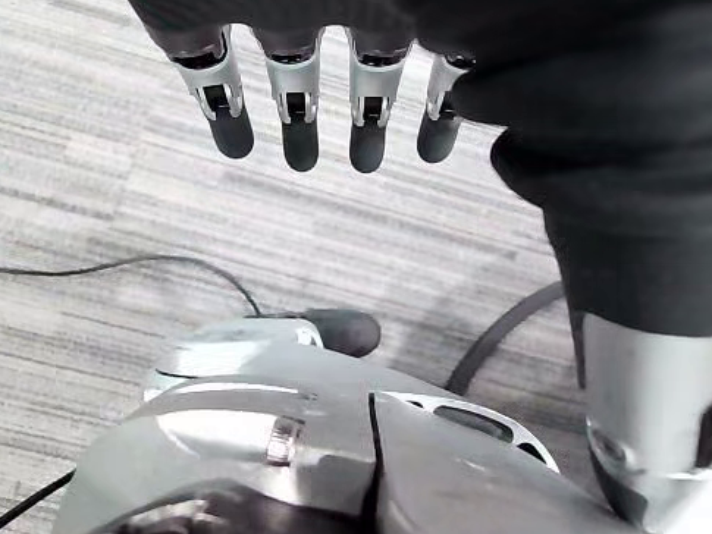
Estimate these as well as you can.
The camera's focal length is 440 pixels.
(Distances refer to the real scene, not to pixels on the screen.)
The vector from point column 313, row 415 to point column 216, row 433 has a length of 3 cm.
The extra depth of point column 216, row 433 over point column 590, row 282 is 4 cm.
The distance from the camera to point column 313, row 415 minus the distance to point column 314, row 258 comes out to -49 cm.
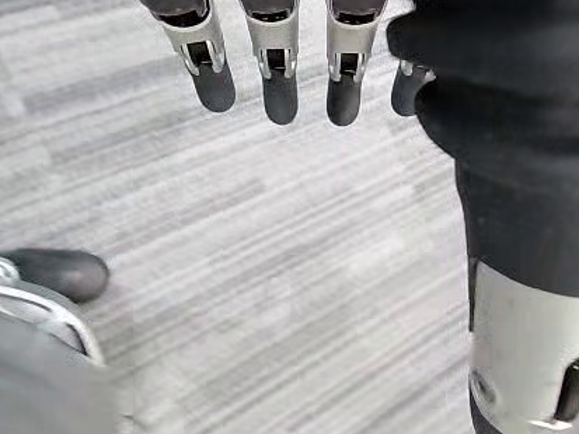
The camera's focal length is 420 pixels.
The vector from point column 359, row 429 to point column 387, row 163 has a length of 41 cm.
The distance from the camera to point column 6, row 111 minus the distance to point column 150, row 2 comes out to 40 cm.
